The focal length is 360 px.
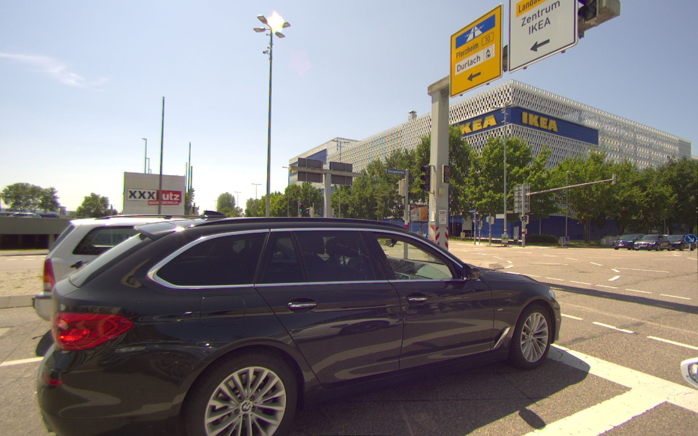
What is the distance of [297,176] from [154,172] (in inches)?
597

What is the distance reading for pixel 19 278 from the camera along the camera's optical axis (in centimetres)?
785

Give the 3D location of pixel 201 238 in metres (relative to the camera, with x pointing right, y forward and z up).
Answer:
(-0.95, 2.28, -0.11)

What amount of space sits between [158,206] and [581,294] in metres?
34.5

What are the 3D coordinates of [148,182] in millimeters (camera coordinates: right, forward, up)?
(-18740, 32965, 3416)

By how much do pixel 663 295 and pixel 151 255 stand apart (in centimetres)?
943

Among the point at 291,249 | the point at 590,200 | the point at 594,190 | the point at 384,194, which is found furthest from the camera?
the point at 384,194

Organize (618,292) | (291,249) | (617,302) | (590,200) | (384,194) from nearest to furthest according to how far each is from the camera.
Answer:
1. (291,249)
2. (617,302)
3. (618,292)
4. (590,200)
5. (384,194)

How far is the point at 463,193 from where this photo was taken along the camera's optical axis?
55.8 m

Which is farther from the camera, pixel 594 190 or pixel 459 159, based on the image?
pixel 459 159

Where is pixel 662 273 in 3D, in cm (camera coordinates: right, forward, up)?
(957, 1100, -157)

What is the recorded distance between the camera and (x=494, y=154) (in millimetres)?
51760

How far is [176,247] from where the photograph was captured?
218cm

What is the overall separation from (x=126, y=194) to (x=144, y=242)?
118ft

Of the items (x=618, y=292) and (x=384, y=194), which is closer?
(x=618, y=292)

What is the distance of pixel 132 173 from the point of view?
3248 centimetres

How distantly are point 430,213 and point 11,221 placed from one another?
32351 millimetres

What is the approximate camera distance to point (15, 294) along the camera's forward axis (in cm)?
599

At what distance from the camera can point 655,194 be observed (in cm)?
5517

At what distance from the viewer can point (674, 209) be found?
66421mm

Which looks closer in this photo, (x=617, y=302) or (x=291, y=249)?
(x=291, y=249)

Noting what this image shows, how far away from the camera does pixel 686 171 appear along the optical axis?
69630 millimetres

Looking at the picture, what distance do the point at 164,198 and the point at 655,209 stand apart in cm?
7268
